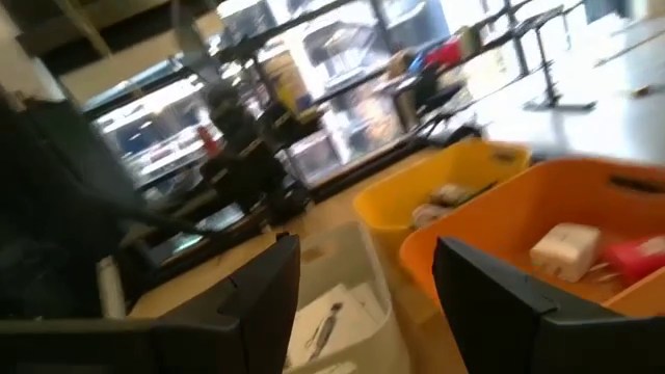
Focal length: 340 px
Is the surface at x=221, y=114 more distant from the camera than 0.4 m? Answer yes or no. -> yes
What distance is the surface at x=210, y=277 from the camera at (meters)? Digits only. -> 0.65
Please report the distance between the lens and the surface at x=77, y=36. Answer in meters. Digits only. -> 2.84
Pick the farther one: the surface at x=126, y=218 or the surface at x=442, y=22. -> surface at x=442, y=22
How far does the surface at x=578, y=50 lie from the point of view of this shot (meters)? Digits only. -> 3.64
